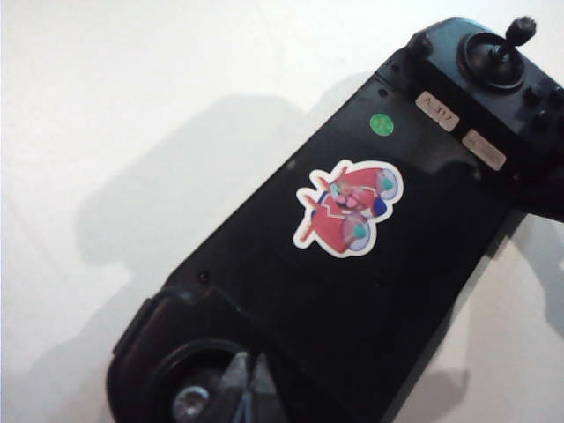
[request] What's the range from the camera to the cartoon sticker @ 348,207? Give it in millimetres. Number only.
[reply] 148
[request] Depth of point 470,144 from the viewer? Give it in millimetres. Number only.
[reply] 172
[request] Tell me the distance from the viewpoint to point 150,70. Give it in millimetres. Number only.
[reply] 161
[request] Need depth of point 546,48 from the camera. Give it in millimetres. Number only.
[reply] 241
